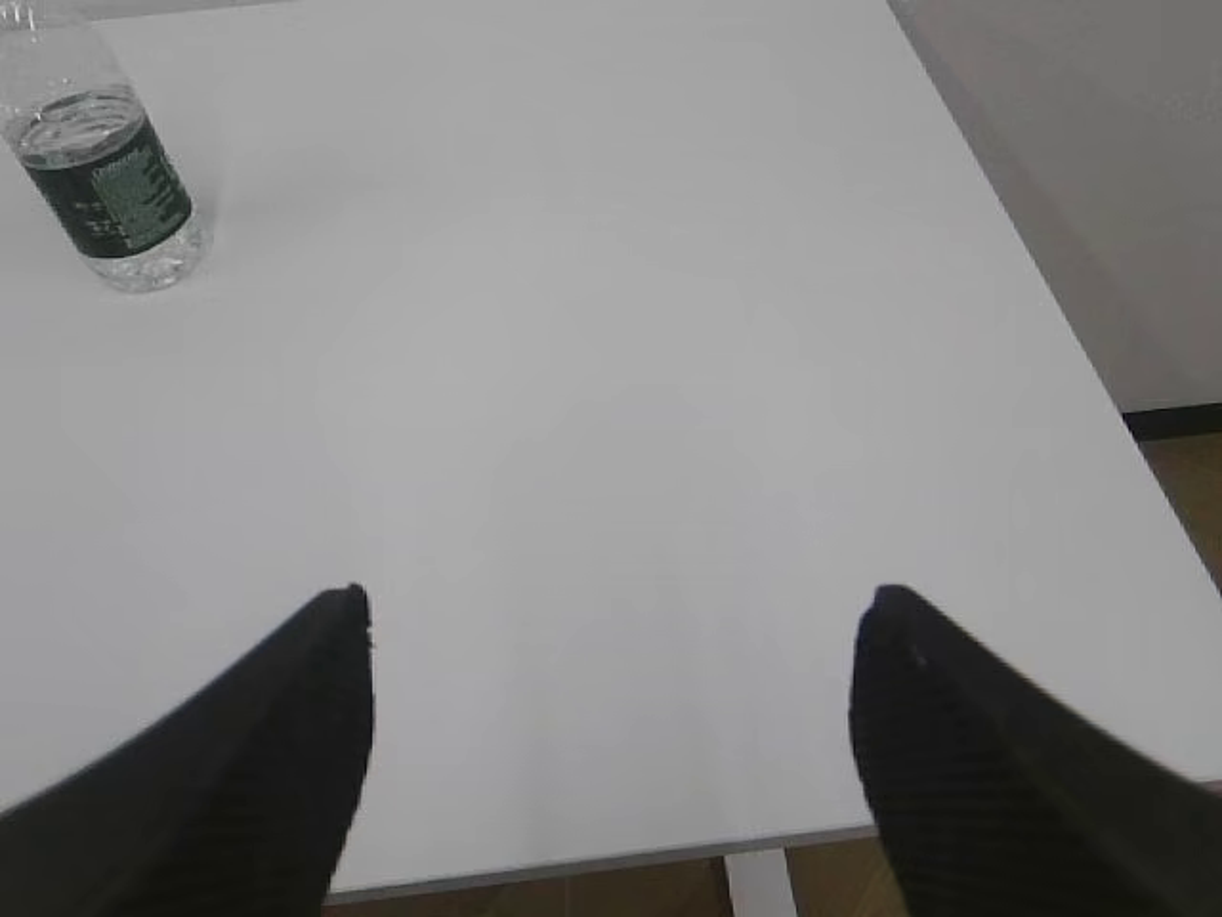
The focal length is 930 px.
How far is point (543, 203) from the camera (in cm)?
51.0
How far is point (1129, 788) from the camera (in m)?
0.075
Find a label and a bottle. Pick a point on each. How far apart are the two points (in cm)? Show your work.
Label: at (121, 201), depth ≈ 44.0 cm
Bottle: at (73, 119), depth ≈ 42.0 cm
Difference across the image ≈ 3.3 cm
Depth difference = 44.0 − 42.0 = 2.0 cm
Total distance = √(difference across the image² + depth difference²) = √(3.3² + 2.0²) = 3.9 cm
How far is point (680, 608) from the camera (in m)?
0.367
